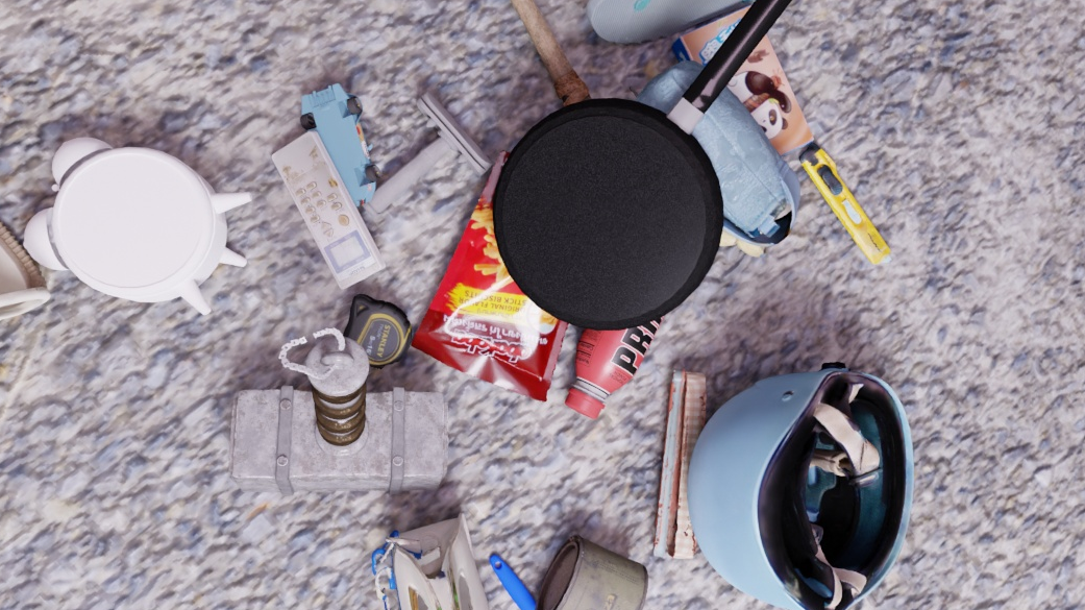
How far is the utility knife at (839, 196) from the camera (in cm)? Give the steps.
Edge pixels: (805, 146), (883, 262)
Actual size parallel to the image plane ≈ 14.6 cm
Size in the image = sqrt((883 - 805)^2 + (262 - 146)^2) = 140 px
Focal length ≈ 960 px
Depth = focal length * actual size / size in the image = 960 * 14.6 / 140 = 100.1 cm
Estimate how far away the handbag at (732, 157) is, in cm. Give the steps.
Edge pixels: (670, 66), (785, 237)
Actual size parallel to the image plane ≈ 19.2 cm
Size in the image = sqrt((785 - 670)^2 + (237 - 66)^2) = 206 px
Depth = focal length * actual size / size in the image = 960 * 19.2 / 206 = 89.5 cm
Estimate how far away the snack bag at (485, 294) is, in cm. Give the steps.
Edge pixels: (506, 152), (413, 347)
Actual size parallel to the image plane ≈ 20.4 cm
Size in the image = sqrt((506 - 413)^2 + (347 - 152)^2) = 216 px
Depth = focal length * actual size / size in the image = 960 * 20.4 / 216 = 90.7 cm
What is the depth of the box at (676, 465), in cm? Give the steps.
Edge pixels: (687, 371), (674, 558)
Actual size parallel to the image plane ≈ 18.4 cm
Size in the image = sqrt((687 - 674)^2 + (558 - 371)^2) = 187 px
Depth = focal length * actual size / size in the image = 960 * 18.4 / 187 = 94.5 cm
